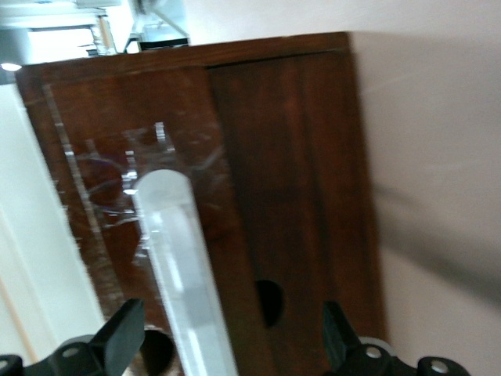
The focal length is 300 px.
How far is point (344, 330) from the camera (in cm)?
11.8
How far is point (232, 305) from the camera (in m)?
0.204
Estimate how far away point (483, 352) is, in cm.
19.8
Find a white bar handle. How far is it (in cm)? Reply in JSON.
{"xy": [184, 266], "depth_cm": 16.5}
